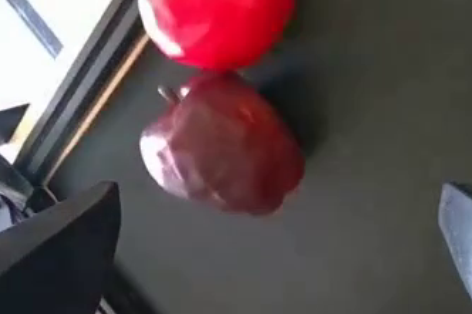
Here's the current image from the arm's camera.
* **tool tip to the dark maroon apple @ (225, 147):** 0.10 metres
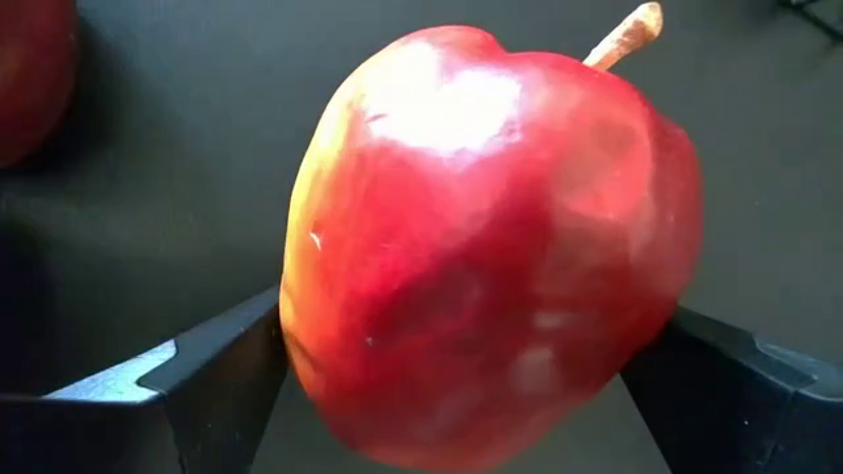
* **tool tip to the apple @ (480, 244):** 0.05 metres
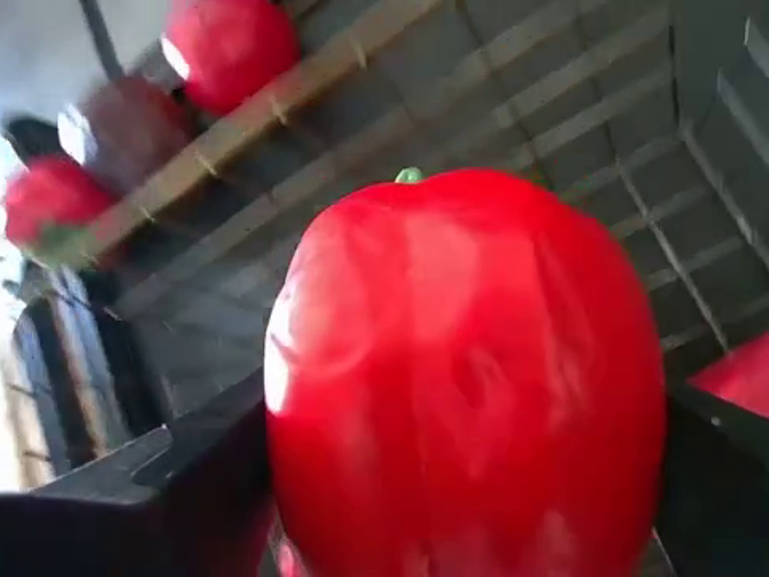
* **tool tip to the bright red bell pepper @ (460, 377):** 0.04 metres
